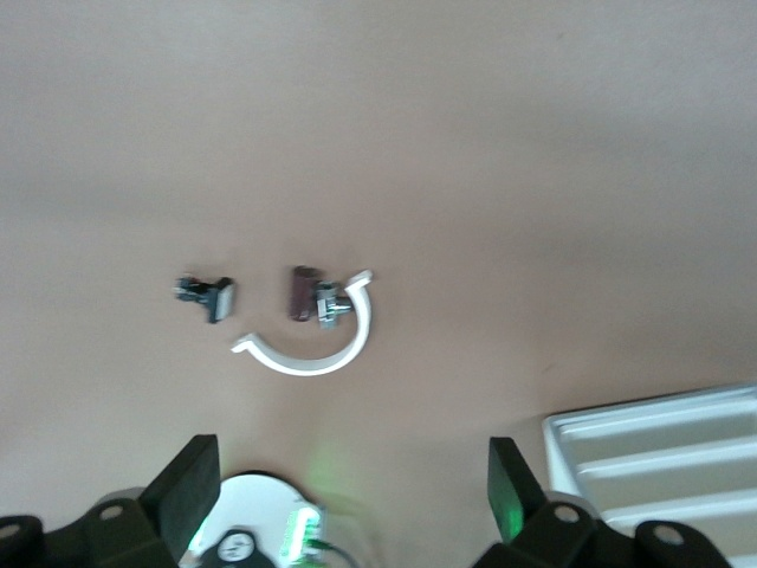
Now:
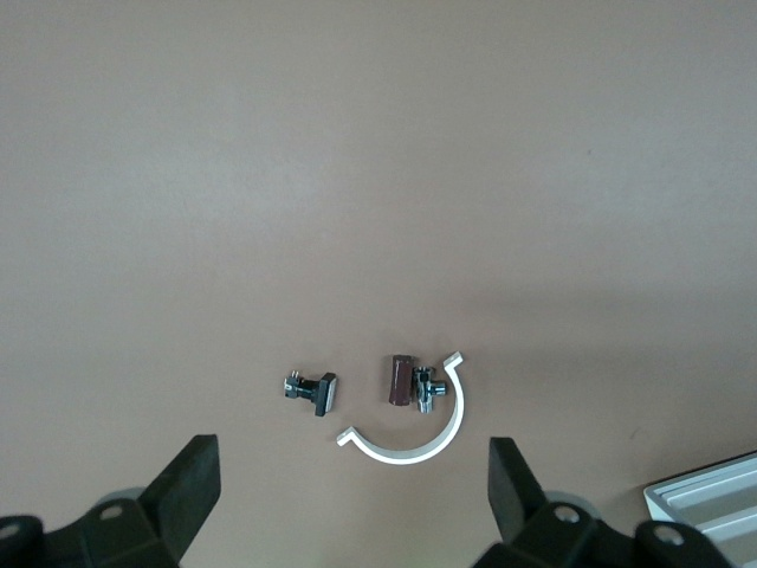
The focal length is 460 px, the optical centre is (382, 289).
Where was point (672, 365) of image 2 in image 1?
[605, 306]
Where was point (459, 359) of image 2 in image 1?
[367, 279]
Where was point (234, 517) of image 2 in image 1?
[138, 402]
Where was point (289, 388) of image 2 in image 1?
[180, 292]
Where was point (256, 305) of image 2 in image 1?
[136, 196]
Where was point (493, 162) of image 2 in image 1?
[431, 39]
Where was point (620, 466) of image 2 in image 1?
[527, 396]
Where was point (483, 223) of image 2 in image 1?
[410, 121]
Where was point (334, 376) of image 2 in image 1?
[230, 282]
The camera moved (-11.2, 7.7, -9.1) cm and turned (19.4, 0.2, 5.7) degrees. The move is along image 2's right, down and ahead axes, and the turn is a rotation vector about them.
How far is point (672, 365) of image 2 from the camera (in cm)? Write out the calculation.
Same point in image 1: (605, 306)
Lens distortion: small
Corrected for the turn = (605, 306) rotated by (-19.4, -0.2, -5.7) degrees = (626, 445)
Shift in y = 445 - 365 = 80 px
Pixels from centre = 445 - 289 = 156 px
Depth = (focal length * move down - pixels from centre * move ahead) / shift = (460 * 7.7 - 156 * (-9.1)) / 80 = (3542 - (-1419.6)) / 80 = 4961.6 / 80 = 62.0 cm
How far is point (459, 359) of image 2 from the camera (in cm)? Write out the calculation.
Same point in image 1: (367, 279)
Lens distortion: small
Corrected for the turn = (367, 279) rotated by (-19.4, -0.2, -5.7) degrees = (372, 441)
Shift in x = 372 - 459 = -87 px
Pixels from centre = 372 - 382 = -10 px
Depth = (focal length * move right - pixels from centre * move ahead) / shift = (460 * (-11.2) - (-10) * (-9.1)) / (-87) = (-5152 - 91) / (-87) = -5243 / (-87) = 60.3 cm
